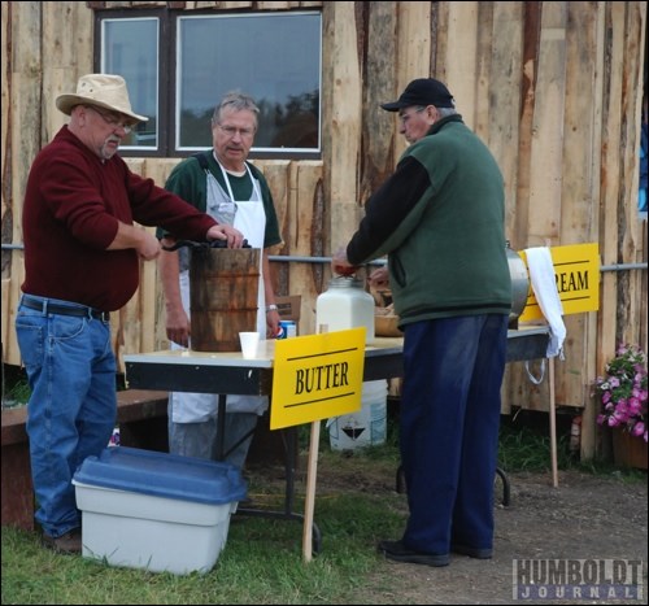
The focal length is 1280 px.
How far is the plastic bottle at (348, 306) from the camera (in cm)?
568.0
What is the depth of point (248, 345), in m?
5.15
